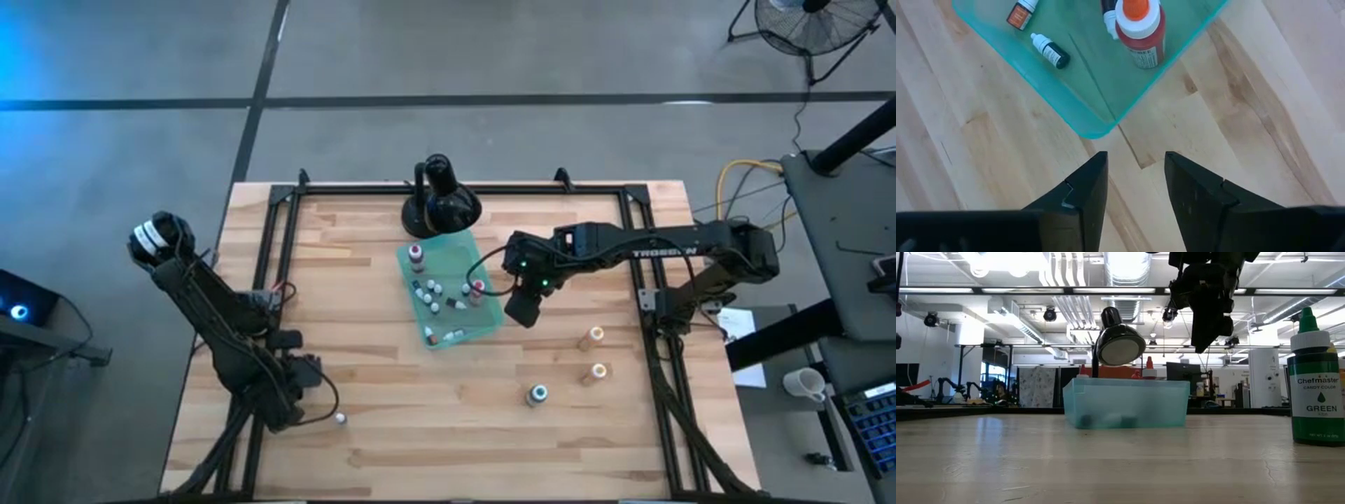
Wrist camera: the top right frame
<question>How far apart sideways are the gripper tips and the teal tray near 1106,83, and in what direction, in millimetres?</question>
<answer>left 25 millimetres</answer>
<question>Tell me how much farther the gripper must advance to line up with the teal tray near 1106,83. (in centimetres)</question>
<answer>14.5 centimetres</answer>
